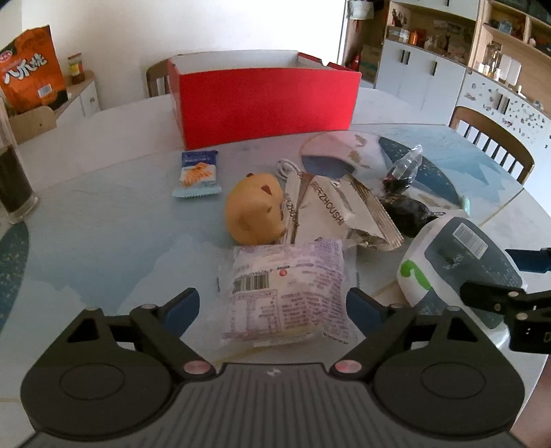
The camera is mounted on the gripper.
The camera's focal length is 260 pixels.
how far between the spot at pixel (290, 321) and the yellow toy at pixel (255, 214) 8.0 cm
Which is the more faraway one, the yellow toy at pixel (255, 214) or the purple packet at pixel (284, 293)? The yellow toy
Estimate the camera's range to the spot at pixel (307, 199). 22.3 cm
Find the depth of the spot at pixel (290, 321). 13.9 cm
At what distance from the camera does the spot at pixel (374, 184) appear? 30.0 cm
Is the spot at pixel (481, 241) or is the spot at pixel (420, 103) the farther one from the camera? The spot at pixel (420, 103)
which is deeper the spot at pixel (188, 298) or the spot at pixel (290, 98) The spot at pixel (290, 98)
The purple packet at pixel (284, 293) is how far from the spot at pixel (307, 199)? 10.3 cm
